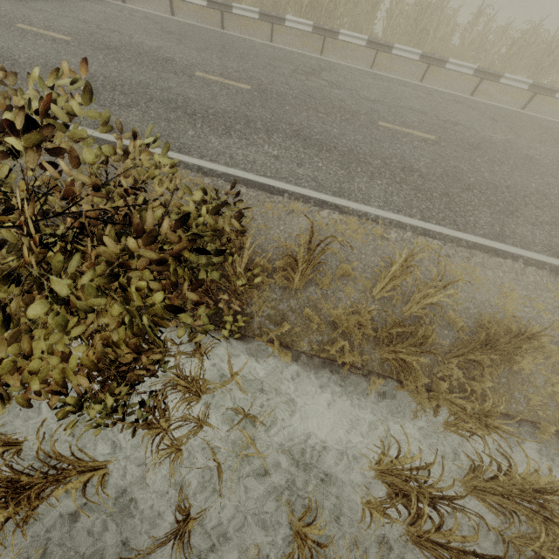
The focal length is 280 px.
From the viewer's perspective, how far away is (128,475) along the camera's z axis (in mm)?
4176

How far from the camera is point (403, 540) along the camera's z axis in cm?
417

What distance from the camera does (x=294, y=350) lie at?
17.2 ft

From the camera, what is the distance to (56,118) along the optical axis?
2570 millimetres

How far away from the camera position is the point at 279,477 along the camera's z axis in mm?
4402

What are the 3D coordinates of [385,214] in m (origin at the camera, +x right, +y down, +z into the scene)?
(2.58, -1.58, 6.80)

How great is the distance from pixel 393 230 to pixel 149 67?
28.5 feet

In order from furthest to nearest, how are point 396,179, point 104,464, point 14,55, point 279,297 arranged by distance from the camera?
point 14,55 > point 396,179 > point 279,297 > point 104,464

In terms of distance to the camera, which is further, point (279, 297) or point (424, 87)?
point (424, 87)

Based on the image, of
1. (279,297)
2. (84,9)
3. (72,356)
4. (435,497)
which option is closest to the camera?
(72,356)

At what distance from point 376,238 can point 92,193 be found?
19.0ft

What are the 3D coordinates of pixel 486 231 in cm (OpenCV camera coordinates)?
(512, -118, 690)

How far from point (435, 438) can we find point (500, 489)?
1.40 meters

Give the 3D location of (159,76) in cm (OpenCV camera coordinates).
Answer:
(-358, -605, 833)

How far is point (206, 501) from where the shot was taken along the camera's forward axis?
4133 mm

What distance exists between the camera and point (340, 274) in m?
5.83

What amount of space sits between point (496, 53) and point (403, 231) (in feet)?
38.5

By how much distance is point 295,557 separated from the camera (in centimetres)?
393

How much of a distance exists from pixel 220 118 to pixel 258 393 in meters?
7.16

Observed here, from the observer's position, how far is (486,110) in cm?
996

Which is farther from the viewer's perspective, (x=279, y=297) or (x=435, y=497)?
(x=279, y=297)

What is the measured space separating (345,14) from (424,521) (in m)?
17.5
